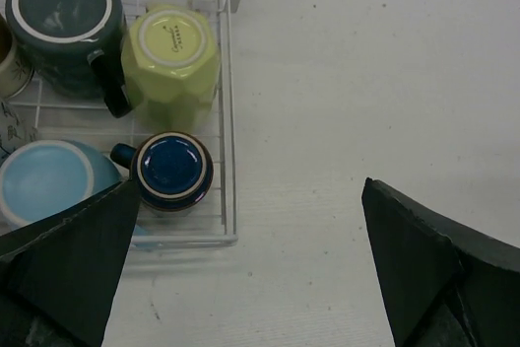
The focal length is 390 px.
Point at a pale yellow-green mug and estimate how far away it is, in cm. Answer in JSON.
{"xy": [170, 54], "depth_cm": 27.7}
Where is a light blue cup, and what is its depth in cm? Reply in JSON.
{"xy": [48, 176], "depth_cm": 24.3}
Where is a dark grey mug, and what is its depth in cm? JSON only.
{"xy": [66, 20], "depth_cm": 29.1}
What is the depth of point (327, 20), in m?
0.51
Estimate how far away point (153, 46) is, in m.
0.28
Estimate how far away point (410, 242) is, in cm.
10.6
